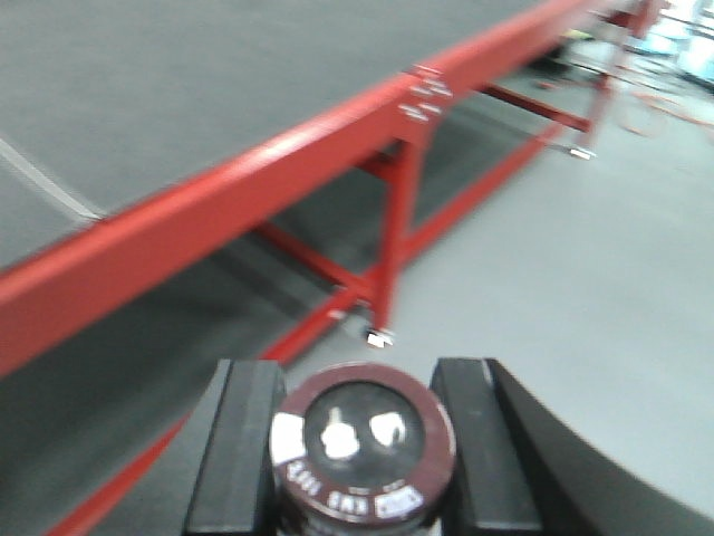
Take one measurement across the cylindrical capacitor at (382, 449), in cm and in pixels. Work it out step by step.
True size ≈ 3.0 cm
Edges: (270, 449), (454, 449)
Apparent size = 454 - 270 = 184 px
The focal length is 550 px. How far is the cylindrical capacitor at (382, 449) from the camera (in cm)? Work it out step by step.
Distance = focal length × true size / apparent size = 550 × 3.0 / 184 = 9.0 cm
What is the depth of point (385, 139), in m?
0.861
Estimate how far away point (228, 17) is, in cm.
115.7
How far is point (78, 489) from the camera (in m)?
1.097
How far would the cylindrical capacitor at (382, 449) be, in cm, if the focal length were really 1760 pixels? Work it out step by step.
Distance = focal length × true size / apparent size = 1760 × 3.0 / 184 = 28.7 cm
